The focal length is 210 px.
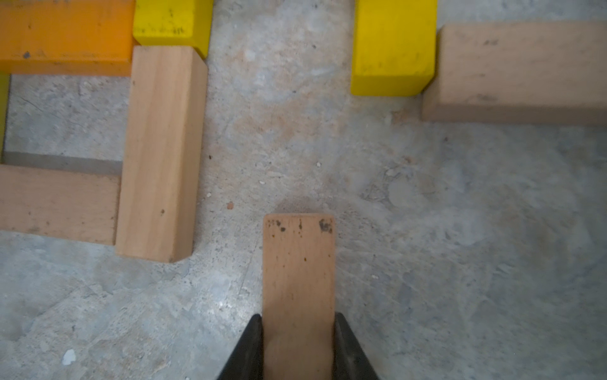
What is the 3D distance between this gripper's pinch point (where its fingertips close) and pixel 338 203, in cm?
5.4

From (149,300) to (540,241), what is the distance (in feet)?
0.61

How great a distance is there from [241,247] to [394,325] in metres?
0.08

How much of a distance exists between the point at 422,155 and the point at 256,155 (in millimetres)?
77

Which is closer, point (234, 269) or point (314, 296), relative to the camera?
point (314, 296)

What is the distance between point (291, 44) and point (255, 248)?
0.10m

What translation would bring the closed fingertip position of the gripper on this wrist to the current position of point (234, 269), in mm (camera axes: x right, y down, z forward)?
(-30, -19, 11)

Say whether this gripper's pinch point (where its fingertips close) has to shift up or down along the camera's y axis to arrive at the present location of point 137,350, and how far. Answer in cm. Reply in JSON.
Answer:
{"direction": "down", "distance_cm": 2.2}

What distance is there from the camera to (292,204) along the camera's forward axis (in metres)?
0.10

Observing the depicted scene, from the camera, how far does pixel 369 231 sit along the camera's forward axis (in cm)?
9.8

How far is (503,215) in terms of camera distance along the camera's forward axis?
3.63 inches

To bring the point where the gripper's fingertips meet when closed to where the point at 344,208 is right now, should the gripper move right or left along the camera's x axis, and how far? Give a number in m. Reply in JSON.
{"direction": "right", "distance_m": 0.023}

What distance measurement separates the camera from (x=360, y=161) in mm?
99

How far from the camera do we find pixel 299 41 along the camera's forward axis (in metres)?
0.10

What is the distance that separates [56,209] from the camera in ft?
0.34

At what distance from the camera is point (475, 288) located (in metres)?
0.09

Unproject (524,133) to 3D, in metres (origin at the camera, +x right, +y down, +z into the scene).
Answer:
(0.098, -0.027, 0.091)

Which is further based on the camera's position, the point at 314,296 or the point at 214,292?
the point at 214,292

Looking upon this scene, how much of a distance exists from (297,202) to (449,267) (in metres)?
0.07

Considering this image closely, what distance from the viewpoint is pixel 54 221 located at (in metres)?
0.10

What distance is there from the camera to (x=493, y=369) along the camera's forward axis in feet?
0.30

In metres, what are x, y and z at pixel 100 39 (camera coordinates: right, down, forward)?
(-0.092, -0.071, 0.101)

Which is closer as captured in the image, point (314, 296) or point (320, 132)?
point (314, 296)

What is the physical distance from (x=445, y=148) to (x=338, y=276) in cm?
7.2

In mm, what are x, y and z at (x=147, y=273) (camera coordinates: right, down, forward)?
(-77, 35, 112)
